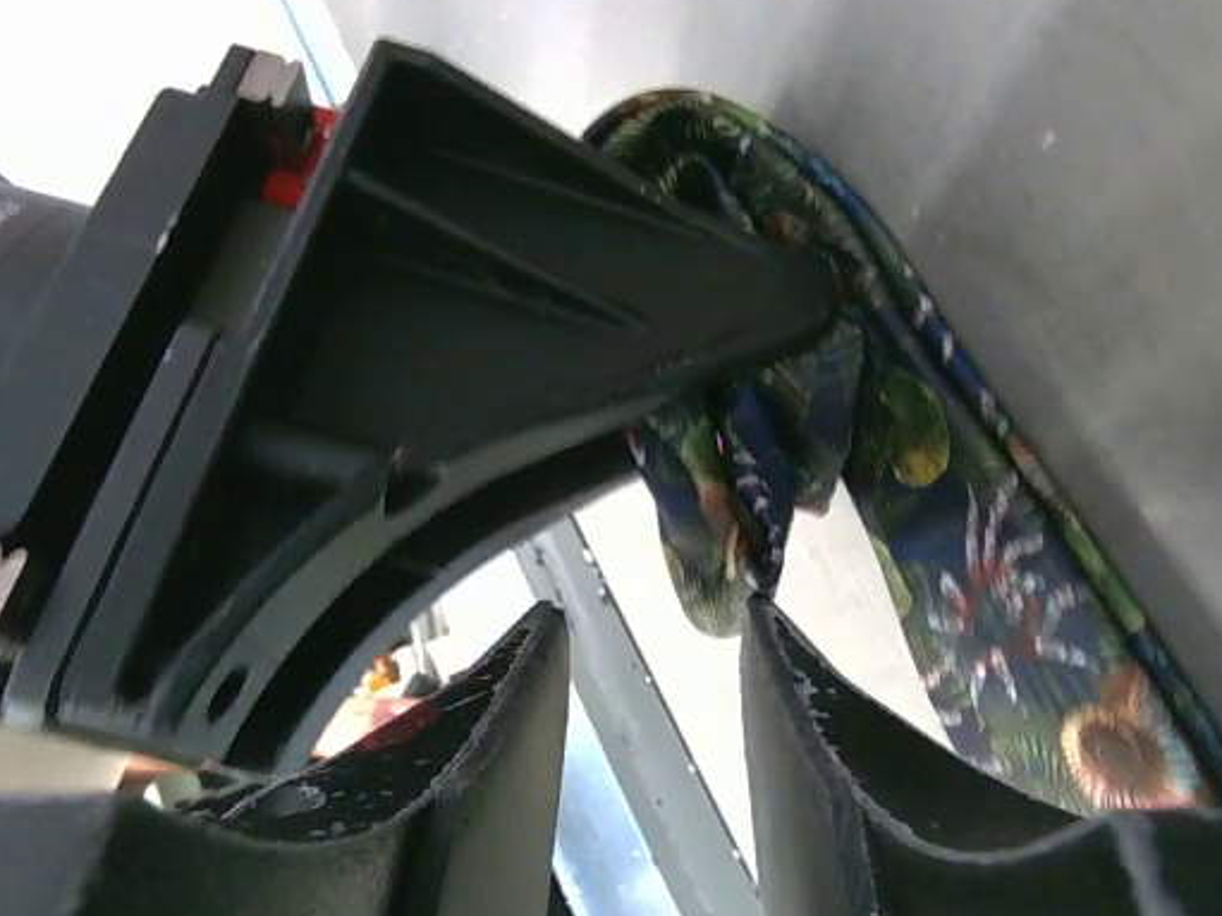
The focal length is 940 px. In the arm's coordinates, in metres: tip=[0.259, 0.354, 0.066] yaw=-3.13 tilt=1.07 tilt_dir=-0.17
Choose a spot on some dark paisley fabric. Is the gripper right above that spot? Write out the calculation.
Dark paisley fabric: at (1058, 697)
Spot straight below the gripper: (755, 576)
Error right in the image ≈ 0.043 m
Error up in the image ≈ 0.002 m
Image right, in the arm's axes = (cos(yaw), sin(yaw)) = (cos(-3.13), sin(-3.13)) = (-1.000, -0.012)
Image up, in the arm's axes = (-sin(yaw), cos(yaw)) = (0.012, -1.000)
Move = error right × image right + error up × image up = 0.043 × (-1.000, -0.012) + 0.002 × (0.012, -1.000) = (-0.043, -0.003) m
Target = tip + move = (0.259, 0.354) + (-0.043, -0.003) = (0.216, 0.351) m
Length of the move = √((-0.043)² + (-0.003)²) = 0.043 m
Lined up (within 0.02 m)? 0.043 ≥ 0.02, so no
